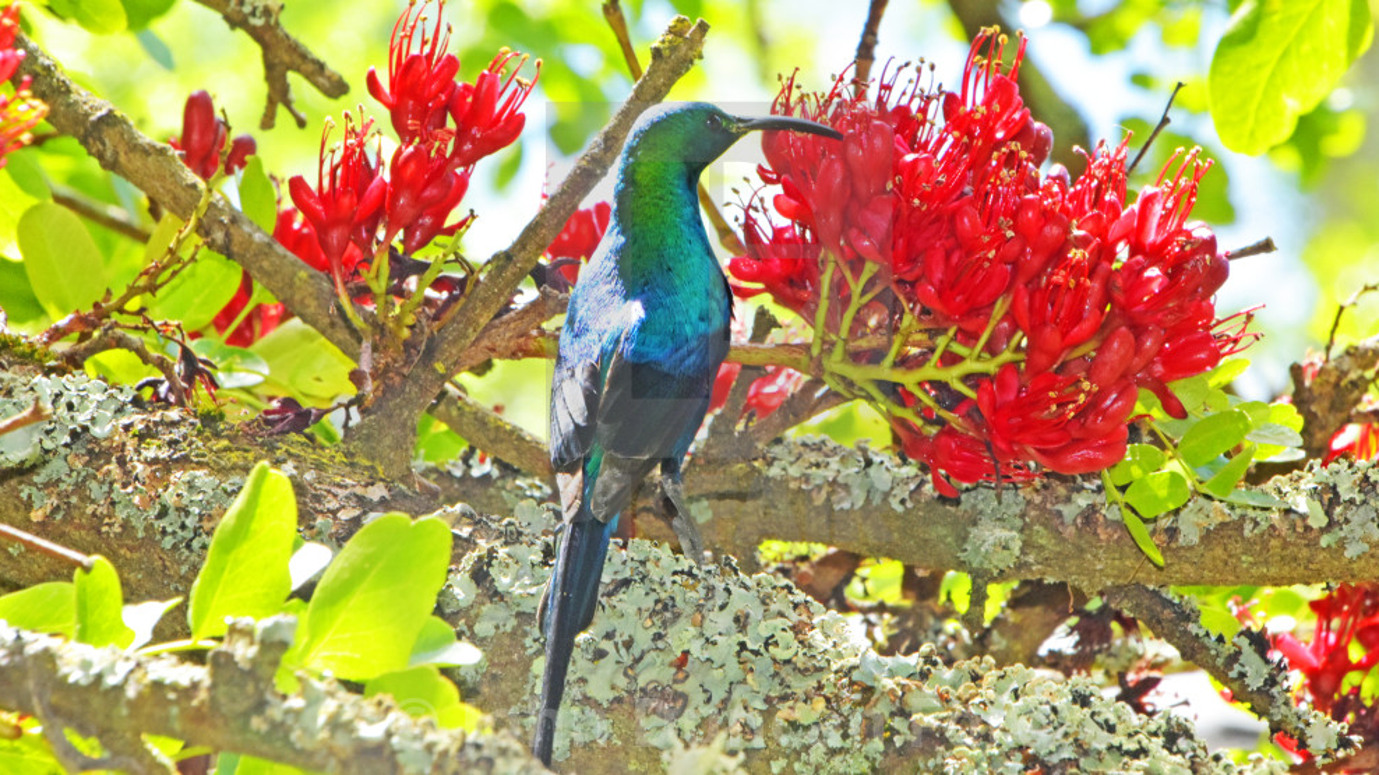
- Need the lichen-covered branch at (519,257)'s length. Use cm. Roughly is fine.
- I make the lichen-covered branch at (519,257) about 13 centimeters.
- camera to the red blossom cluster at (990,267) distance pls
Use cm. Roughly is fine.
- About 43 centimeters.
